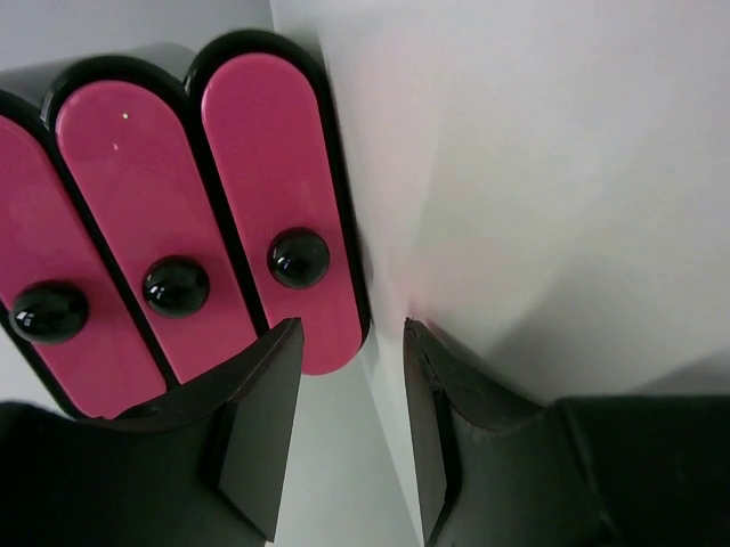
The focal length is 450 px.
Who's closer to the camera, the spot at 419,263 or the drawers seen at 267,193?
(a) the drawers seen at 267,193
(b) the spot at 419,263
b

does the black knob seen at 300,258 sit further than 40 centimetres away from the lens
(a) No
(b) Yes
a

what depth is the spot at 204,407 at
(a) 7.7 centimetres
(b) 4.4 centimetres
a

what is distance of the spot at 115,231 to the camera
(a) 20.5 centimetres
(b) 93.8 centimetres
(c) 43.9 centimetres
a

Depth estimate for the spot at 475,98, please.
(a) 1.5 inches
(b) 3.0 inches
b

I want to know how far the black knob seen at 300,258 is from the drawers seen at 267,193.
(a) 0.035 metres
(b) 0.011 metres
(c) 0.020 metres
a

